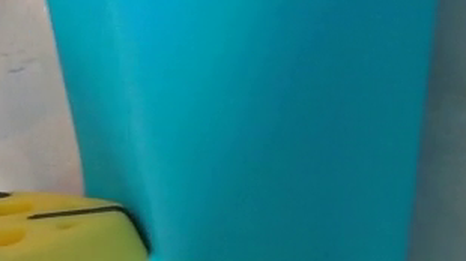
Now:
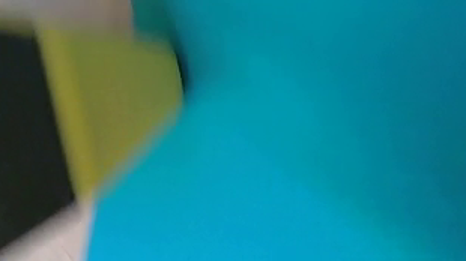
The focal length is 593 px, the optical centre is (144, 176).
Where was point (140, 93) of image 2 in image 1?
out of view
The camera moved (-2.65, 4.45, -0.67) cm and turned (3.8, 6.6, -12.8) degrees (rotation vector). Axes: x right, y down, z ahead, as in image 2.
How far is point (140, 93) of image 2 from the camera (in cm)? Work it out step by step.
Same point in image 1: out of view, so can't triangulate
Depth by eye ≈ 12.4 cm
